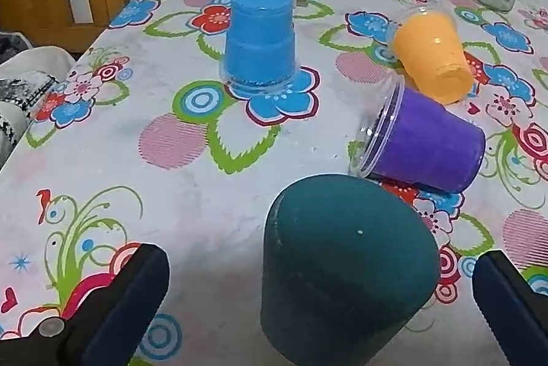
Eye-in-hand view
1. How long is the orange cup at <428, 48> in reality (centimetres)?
9.5
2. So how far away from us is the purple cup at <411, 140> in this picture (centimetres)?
23.6
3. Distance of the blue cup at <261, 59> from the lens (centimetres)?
31.5
